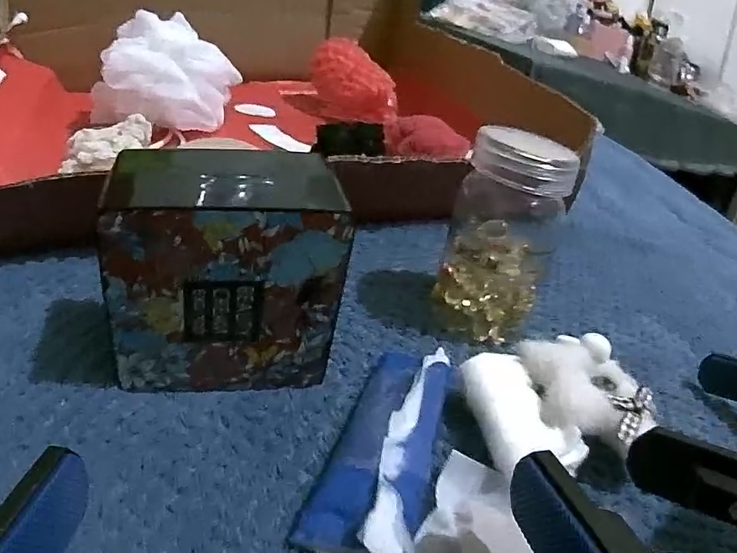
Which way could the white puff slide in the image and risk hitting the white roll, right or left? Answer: right
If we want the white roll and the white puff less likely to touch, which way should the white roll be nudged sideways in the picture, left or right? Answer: right
